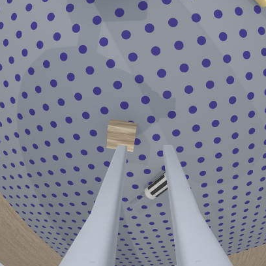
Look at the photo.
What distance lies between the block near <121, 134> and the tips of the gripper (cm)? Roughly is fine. I'd put it at 5 cm.
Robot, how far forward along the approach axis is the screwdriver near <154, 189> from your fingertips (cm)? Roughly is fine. Roughly 4 cm ahead of the tips.
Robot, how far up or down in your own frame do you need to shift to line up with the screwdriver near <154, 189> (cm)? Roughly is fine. The screwdriver near <154, 189> is 8 cm down.
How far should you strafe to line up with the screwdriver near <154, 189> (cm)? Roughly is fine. It comes to 1 cm to the right.
